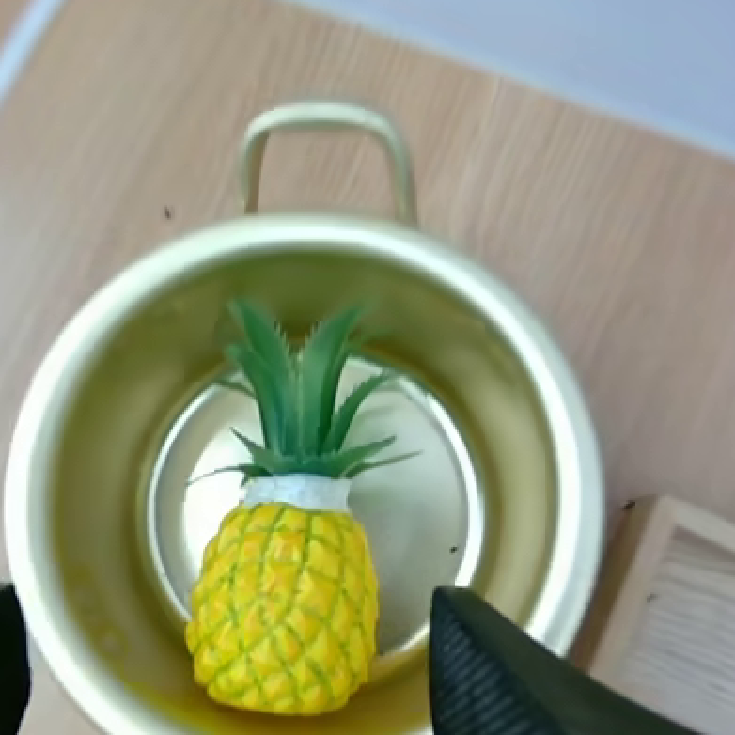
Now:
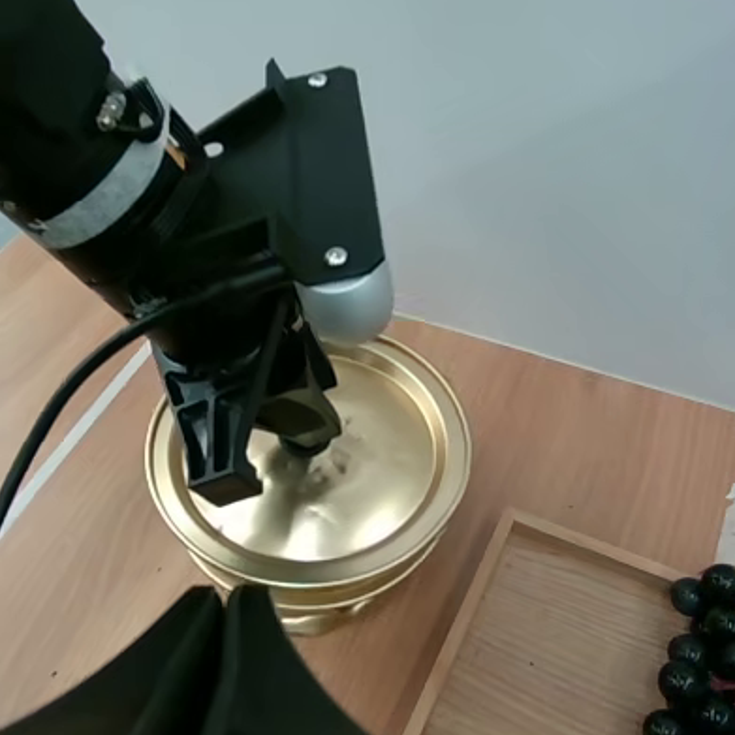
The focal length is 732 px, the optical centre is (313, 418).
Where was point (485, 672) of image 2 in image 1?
out of view
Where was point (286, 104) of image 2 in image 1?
out of view
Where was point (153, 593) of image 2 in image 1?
hidden
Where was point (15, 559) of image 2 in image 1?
out of view
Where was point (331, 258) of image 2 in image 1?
out of view
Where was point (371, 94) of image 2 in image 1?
out of view
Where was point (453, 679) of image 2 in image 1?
out of view
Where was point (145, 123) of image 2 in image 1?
out of view
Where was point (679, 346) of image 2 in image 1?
out of view
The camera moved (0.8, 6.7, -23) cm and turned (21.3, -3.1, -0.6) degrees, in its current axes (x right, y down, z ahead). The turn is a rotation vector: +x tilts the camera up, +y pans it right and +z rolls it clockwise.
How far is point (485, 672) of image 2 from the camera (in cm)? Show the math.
Same point in image 1: out of view, so can't triangulate
Depth ≈ 40.8 cm
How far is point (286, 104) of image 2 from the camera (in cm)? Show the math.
Same point in image 1: out of view, so can't triangulate
Depth ≈ 26.4 cm
